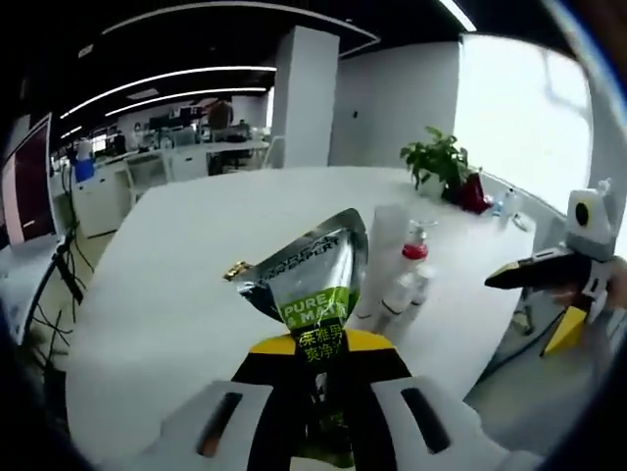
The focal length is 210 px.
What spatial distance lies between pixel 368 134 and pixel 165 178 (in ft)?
9.30

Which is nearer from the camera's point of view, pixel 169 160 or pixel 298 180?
pixel 298 180

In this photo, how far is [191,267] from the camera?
1.176 feet

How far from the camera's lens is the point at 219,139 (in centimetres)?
298.6

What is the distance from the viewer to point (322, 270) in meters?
0.12

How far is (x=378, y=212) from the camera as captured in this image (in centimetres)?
18.7

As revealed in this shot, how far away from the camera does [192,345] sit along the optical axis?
219 mm

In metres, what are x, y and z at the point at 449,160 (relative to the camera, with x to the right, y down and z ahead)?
(0.602, -0.343, 0.769)

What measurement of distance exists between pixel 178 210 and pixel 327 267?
2.187ft

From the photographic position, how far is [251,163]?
3114 millimetres

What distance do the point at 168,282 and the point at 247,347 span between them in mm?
215

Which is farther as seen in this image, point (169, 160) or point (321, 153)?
point (321, 153)

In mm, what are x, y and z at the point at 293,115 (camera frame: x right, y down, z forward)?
(-336, -1643, 2495)

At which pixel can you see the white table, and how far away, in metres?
(166, 286), 0.302 metres

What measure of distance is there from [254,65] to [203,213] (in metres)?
4.99

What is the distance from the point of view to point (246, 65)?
3384mm

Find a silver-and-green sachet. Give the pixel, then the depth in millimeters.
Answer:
(312, 281), 117 millimeters

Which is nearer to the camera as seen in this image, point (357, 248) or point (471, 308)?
point (357, 248)

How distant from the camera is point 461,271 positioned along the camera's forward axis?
16.25 inches
